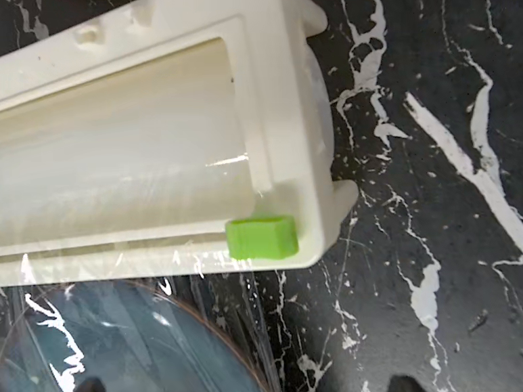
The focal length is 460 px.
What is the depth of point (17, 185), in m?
0.20
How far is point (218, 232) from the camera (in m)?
0.15
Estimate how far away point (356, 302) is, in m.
0.21
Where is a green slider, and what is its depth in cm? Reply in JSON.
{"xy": [260, 237], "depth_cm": 13.8}
